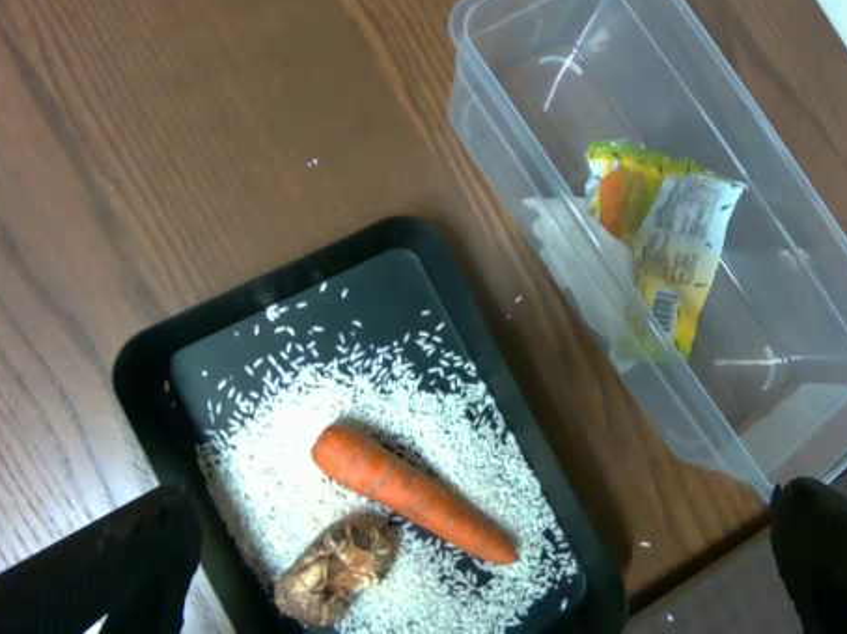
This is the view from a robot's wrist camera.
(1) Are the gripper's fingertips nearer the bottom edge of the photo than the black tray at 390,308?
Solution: yes
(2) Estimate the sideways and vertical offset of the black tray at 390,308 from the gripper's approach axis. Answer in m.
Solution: 0.059 to the left, then 0.099 down
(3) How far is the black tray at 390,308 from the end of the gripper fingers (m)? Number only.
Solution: 0.288
